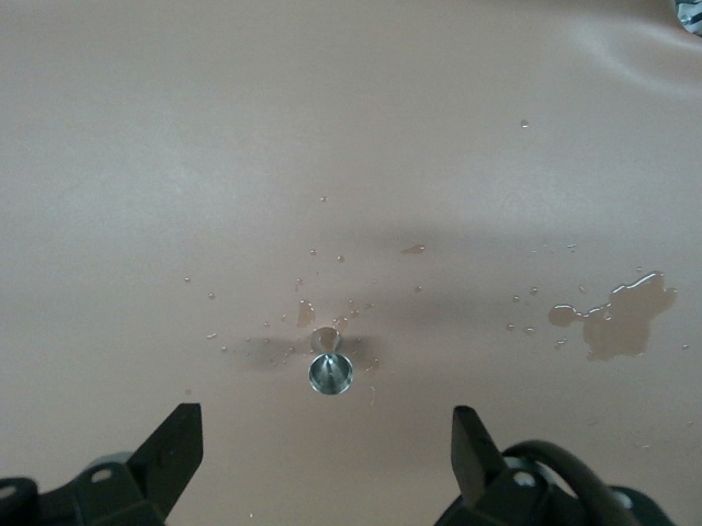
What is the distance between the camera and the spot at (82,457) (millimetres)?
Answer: 553mm
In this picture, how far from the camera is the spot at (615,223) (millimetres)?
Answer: 593mm
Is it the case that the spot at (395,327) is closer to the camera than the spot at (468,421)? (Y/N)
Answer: N
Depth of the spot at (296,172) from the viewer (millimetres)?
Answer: 535mm
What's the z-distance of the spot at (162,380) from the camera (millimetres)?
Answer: 551mm
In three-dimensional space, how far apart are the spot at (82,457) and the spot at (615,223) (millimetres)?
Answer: 790mm
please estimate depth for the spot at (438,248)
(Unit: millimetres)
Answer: 568mm
